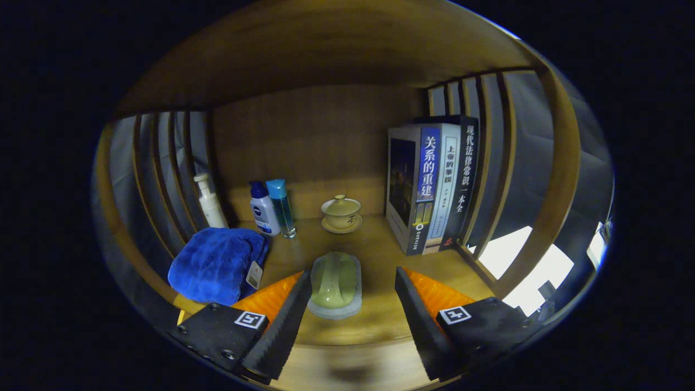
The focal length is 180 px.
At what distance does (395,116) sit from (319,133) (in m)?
0.187

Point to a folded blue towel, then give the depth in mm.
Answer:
[217, 264], 208 mm

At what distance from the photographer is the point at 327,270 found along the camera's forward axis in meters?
0.214

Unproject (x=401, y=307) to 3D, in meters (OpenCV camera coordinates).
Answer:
(0.075, 0.178, 0.197)

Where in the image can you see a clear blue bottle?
(282,209)

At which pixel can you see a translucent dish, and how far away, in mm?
[335,284], 197 mm

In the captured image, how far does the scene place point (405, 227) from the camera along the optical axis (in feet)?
1.000

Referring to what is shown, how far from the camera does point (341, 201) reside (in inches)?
15.39

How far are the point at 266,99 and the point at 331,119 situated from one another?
0.174m

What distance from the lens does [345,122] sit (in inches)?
15.10

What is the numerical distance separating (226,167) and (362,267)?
0.434 metres

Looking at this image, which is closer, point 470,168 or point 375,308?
point 375,308

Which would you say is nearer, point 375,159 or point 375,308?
point 375,308

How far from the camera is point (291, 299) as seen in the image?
94mm

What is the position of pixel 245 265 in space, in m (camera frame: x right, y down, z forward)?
(-0.159, 0.123, 0.227)

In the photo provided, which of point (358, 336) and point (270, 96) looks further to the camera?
point (270, 96)

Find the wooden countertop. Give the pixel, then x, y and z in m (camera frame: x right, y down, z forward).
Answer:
[375,322], at (0.035, 0.190, 0.178)

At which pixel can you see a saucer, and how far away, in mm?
[343,231], 382 mm

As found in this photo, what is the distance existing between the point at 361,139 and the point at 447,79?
25.8 centimetres

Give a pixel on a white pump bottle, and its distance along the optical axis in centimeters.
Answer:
[209, 203], 31.6 centimeters

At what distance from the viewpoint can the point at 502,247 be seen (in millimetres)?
443

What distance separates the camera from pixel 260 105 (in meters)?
0.346

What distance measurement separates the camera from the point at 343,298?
19.3 cm
